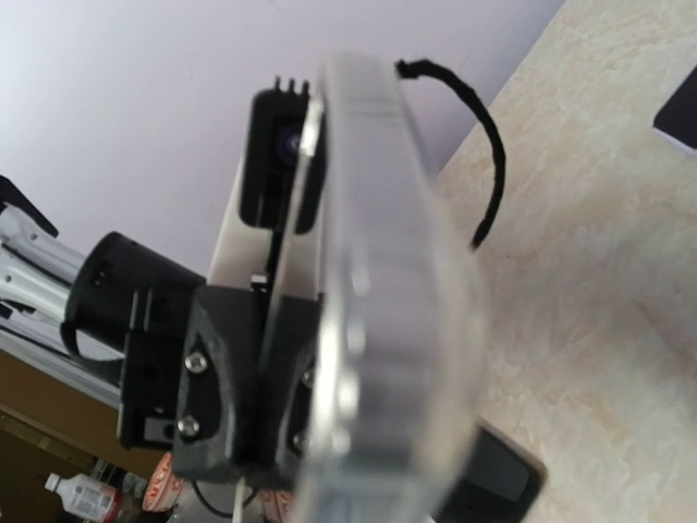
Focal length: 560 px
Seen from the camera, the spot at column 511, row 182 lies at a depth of 20.8 inches.
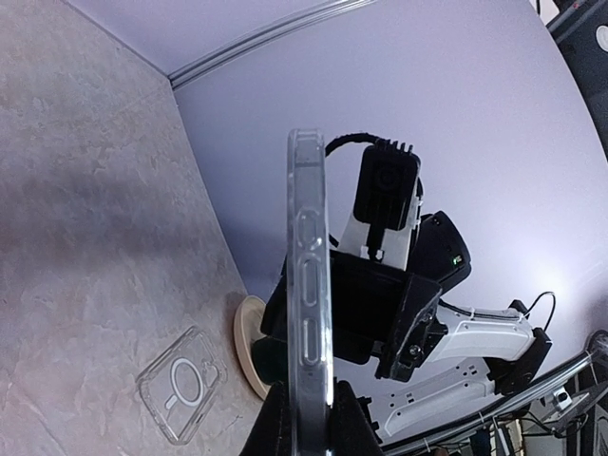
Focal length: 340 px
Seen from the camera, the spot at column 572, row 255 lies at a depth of 24.4 inches.
